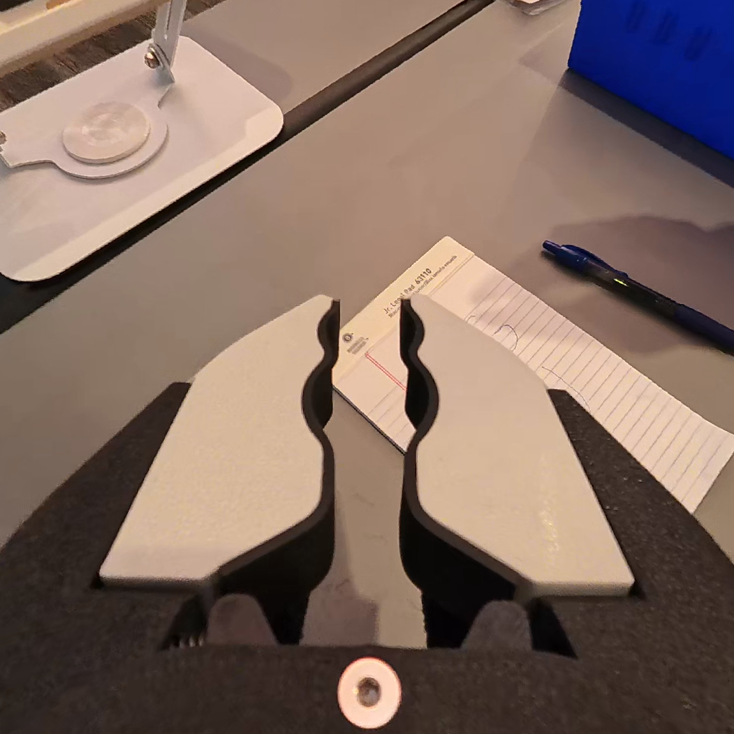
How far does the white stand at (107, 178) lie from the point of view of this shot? The white stand at (107, 178) sits about 35.8cm away.
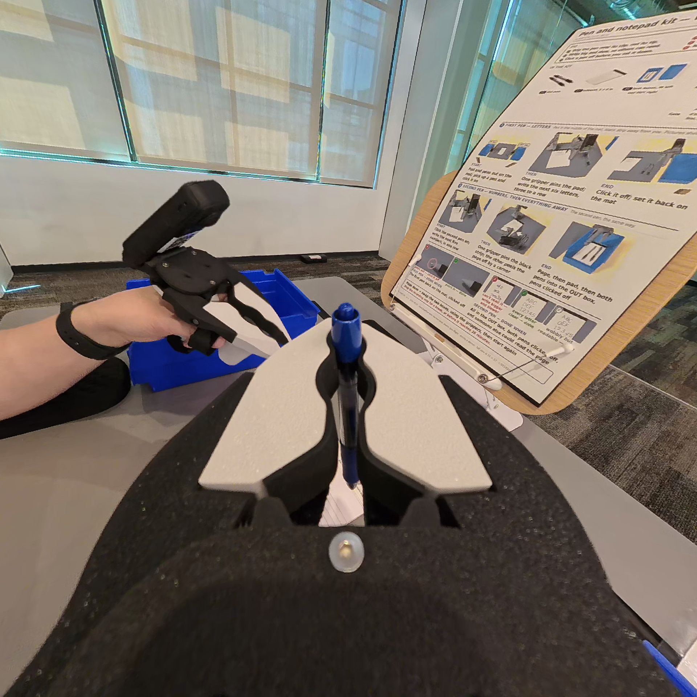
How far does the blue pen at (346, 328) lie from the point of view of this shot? The blue pen at (346, 328) sits about 10.0cm away.
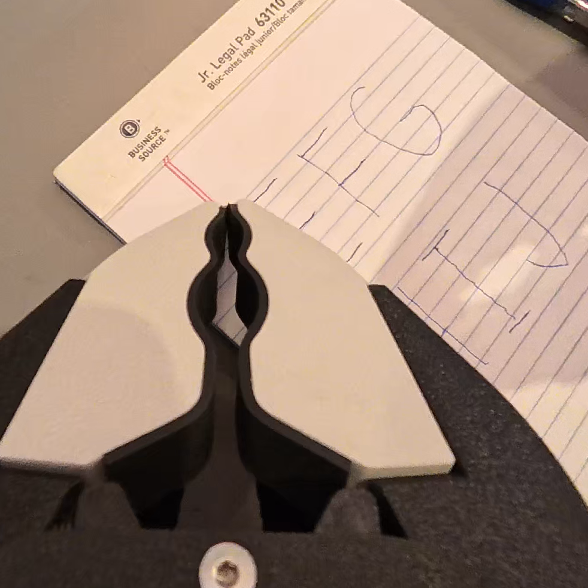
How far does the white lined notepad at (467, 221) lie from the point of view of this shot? The white lined notepad at (467, 221) sits about 16.1cm away.
